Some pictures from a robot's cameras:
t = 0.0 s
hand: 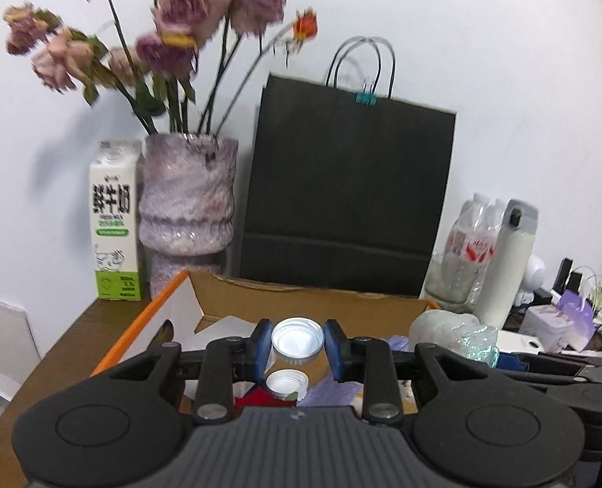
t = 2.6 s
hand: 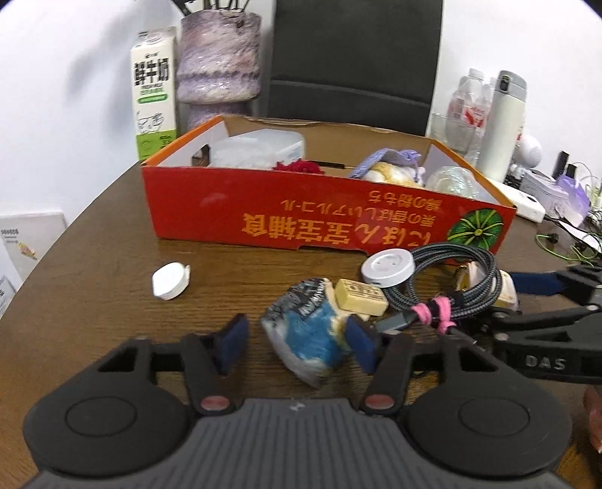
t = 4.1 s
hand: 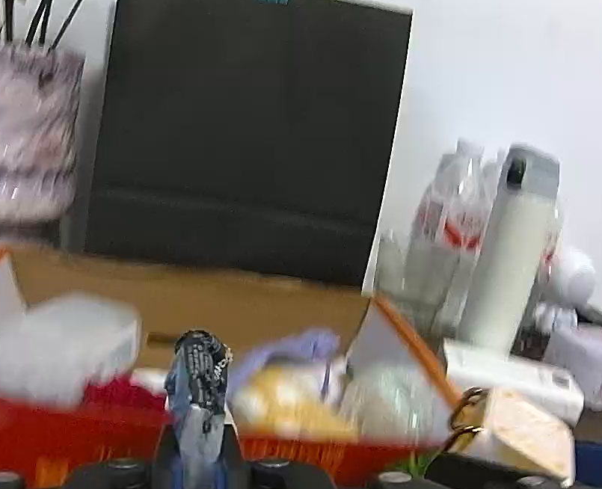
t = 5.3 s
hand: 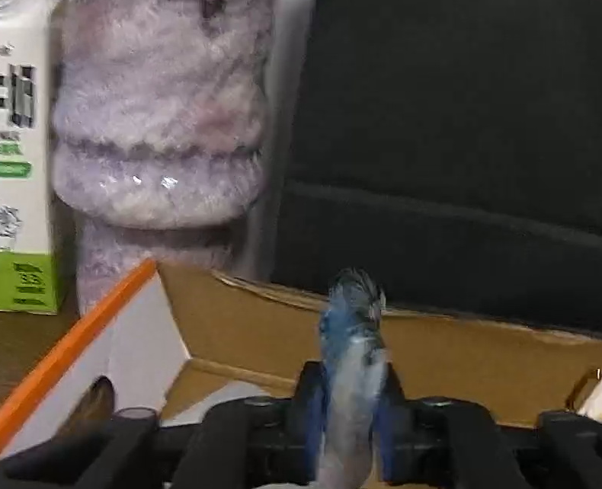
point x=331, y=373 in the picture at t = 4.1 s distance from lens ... 37.3cm
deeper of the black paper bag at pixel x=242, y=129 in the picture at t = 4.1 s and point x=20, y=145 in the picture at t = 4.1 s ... the black paper bag at pixel x=242, y=129 in the picture at t = 4.1 s
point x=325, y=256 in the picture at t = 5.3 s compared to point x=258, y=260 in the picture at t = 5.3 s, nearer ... point x=325, y=256 in the picture at t = 5.3 s
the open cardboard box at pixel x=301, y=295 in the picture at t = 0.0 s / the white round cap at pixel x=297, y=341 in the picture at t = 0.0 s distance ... 22.8cm
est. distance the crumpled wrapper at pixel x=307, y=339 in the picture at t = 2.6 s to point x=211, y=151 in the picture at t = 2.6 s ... 20.5cm
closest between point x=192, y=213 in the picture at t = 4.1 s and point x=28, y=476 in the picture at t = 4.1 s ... point x=28, y=476 in the picture at t = 4.1 s
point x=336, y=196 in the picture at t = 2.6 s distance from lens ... 20.0cm
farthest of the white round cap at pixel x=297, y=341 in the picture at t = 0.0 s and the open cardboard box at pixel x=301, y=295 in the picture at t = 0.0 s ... the open cardboard box
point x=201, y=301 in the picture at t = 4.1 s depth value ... 46.7cm
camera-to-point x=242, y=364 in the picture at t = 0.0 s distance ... 9.6cm
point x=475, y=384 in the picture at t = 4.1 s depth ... 48.5cm
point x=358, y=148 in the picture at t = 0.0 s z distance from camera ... 34.8cm
